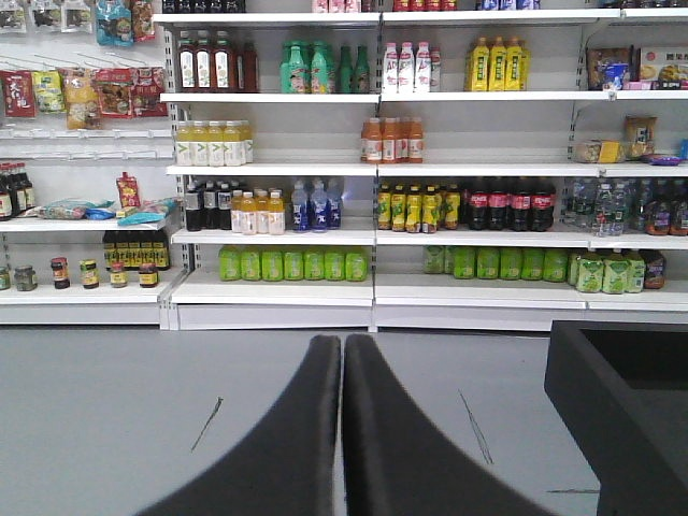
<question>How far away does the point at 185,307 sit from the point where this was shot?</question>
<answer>Maybe 7.7 feet.</answer>
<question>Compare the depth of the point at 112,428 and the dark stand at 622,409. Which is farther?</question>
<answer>The point at 112,428 is farther.</answer>
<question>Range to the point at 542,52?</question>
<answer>7.7 feet, roughly.</answer>
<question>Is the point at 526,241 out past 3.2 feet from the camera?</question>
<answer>yep</answer>
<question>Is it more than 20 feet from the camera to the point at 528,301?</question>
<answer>nope</answer>
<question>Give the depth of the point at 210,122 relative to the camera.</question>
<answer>Approximately 7.4 feet.</answer>
